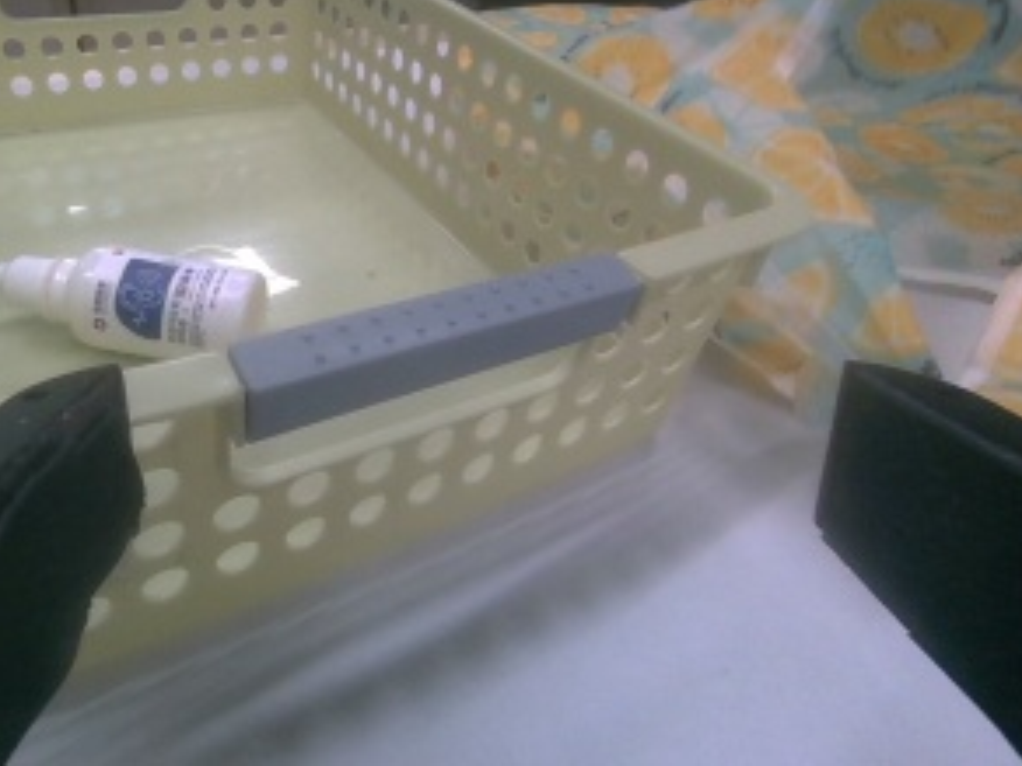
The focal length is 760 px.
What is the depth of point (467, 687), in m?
0.168
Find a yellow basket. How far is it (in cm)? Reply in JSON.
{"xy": [306, 127], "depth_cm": 37.0}
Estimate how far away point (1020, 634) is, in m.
0.067
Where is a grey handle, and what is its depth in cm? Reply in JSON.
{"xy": [337, 365], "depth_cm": 11.8}
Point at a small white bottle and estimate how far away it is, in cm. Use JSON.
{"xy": [148, 302], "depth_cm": 21.5}
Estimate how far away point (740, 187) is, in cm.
19.1
